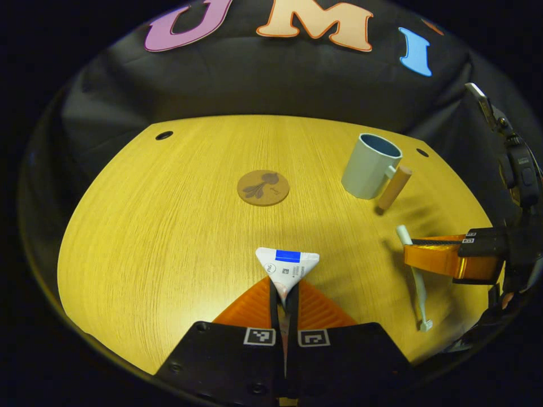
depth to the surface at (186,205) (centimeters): 26.7
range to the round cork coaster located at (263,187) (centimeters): 30.0
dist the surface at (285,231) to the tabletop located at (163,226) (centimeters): 18.4
